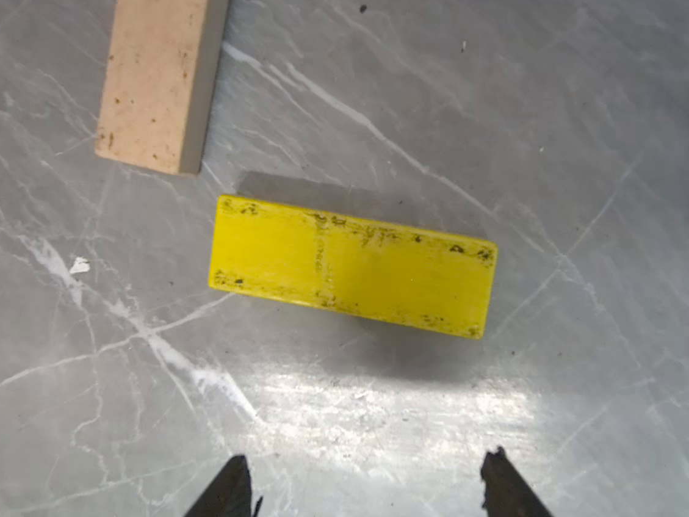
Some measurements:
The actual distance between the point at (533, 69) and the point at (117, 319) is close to seventeen centimetres.
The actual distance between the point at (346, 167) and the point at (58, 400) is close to fourteen centimetres.
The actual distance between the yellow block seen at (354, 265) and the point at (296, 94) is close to six centimetres.
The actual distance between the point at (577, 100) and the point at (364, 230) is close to eight centimetres.
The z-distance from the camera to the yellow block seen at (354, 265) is thirteen centimetres.
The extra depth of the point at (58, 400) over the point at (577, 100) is four centimetres.
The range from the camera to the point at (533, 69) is thirteen centimetres.
